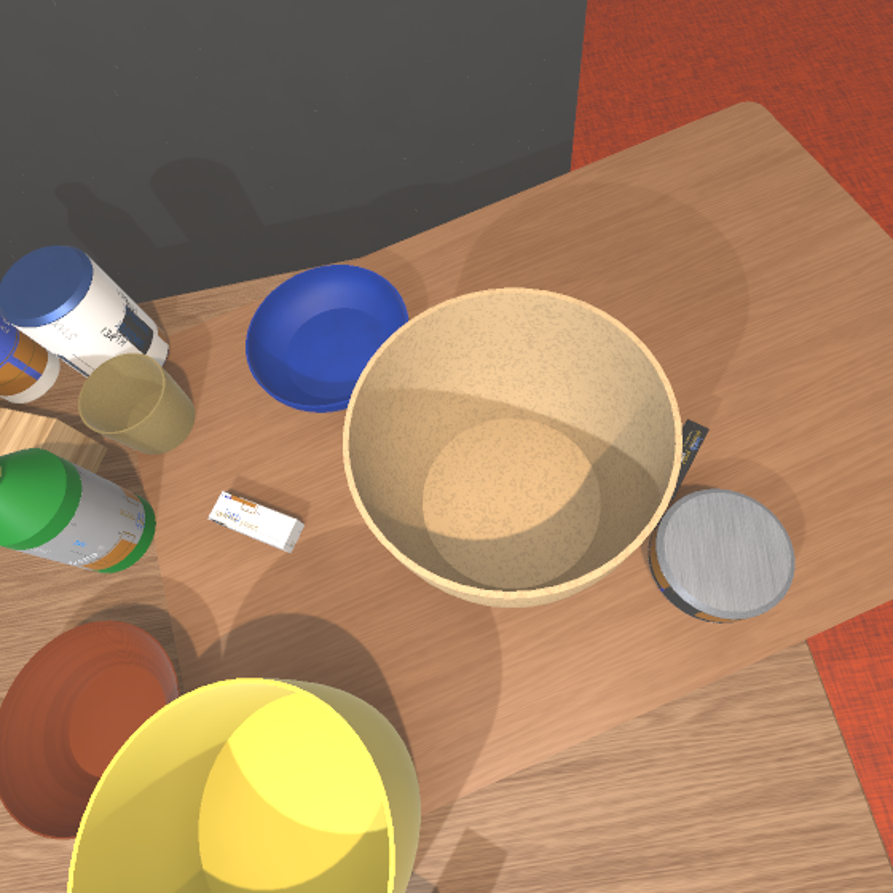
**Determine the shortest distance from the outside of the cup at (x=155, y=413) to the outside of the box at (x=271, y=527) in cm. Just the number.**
7.0

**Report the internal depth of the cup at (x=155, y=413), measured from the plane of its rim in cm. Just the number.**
5.1

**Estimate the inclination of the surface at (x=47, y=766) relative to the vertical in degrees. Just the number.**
42

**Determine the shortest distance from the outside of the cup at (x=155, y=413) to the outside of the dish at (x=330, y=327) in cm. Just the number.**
6.0

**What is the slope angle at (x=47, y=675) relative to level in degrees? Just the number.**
51

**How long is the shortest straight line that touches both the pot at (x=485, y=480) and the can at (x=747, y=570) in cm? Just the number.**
2.3

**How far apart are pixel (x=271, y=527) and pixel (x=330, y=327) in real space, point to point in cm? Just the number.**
18.6

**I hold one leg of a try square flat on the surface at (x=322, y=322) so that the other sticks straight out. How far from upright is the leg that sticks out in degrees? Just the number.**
0

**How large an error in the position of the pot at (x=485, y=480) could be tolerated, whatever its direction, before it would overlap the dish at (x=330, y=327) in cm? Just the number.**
5.0

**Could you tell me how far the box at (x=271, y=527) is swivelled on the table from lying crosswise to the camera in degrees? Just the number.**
22

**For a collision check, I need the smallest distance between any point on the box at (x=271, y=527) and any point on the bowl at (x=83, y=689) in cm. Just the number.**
8.7

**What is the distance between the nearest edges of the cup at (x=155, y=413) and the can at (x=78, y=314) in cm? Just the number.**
0.6

